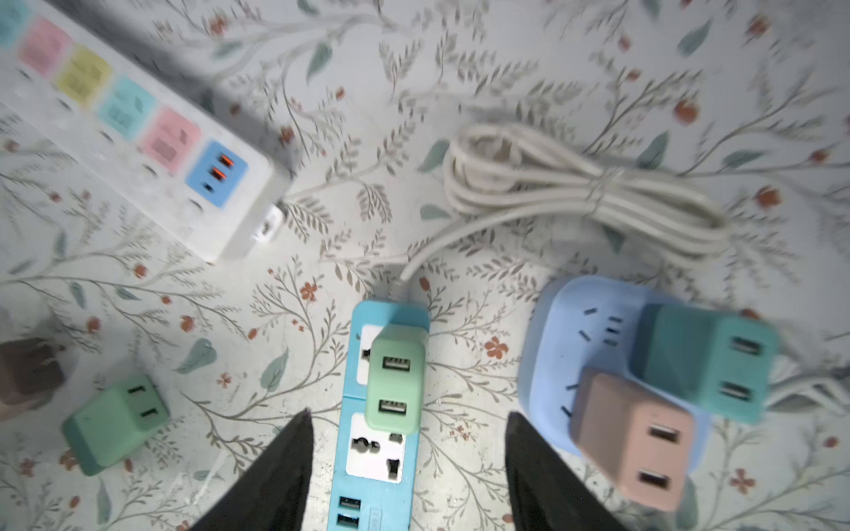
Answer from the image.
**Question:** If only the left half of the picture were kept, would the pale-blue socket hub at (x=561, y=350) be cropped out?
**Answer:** Yes

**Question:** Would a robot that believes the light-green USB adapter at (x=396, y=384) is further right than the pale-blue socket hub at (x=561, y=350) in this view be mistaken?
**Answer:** Yes

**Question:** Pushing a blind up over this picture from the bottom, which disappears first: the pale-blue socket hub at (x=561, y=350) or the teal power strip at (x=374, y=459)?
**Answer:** The teal power strip

